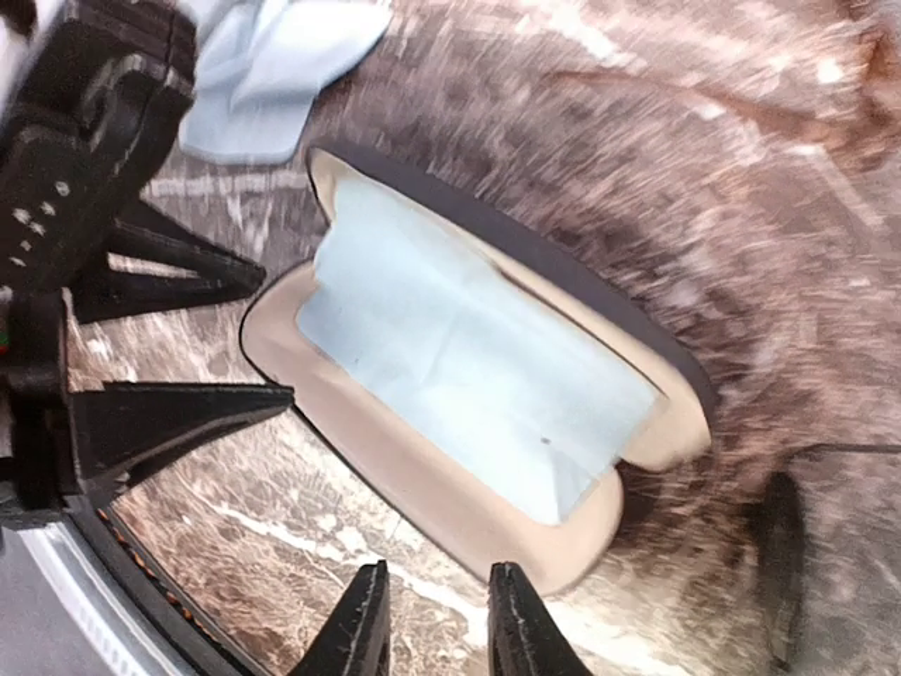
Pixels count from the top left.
What planar move lines the claw up with the light blue cloth near (527,400), no forward motion in cm? Roughly is fine. Digits only. Use signs: + is right and down. -> (3, 0)
How far should I advance the hand so its fingertips are level with the light blue cloth near (527,400) in cm? Roughly is fine. Digits only. -> 7
